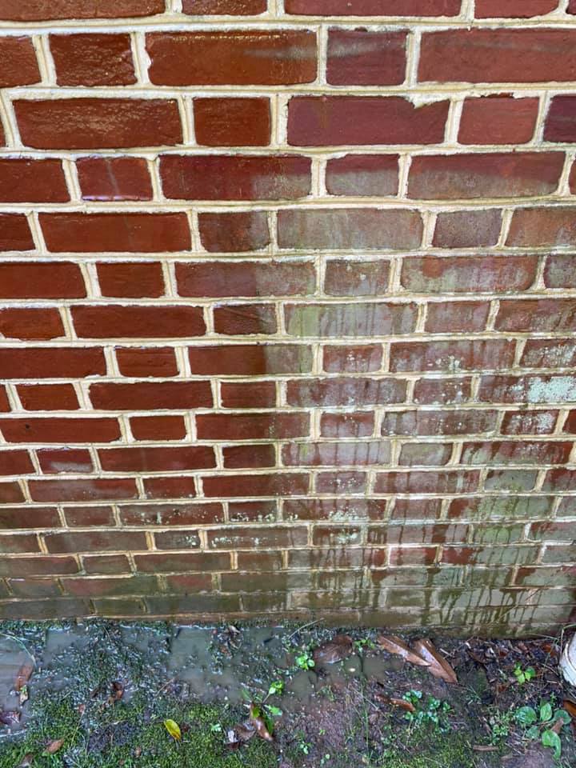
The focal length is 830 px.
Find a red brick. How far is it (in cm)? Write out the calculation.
Pixel: (233, 57)
Edge pixels: (151, 58), (314, 57)
Apparent size = √((314 − 151)² + (58 − 57)²) = 163 px
Real size ≈ 20.9 cm
Distance = focal length × real size / apparent size = 830 × 20.9 / 163 = 106.4 cm
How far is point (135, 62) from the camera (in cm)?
106.8
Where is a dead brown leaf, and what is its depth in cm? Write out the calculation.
Pixel: (401, 650)
Edge pixels: (379, 637), (429, 666)
Apparent size = √((429 − 379)² + (666 − 637)²) = 58 px
Real size ≈ 10.4 cm
Distance = focal length × real size / apparent size = 830 × 10.4 / 58 = 148.8 cm
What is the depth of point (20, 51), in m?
1.060
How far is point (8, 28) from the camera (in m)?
1.050
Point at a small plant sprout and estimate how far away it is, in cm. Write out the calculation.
Pixel: (543, 725)
Edge pixels: (520, 707), (561, 741)
Apparent size = √((561 − 520)² + (741 − 707)²) = 53 px
Real size ≈ 9.0 cm
Distance = focal length × real size / apparent size = 830 × 9.0 / 53 = 140.9 cm
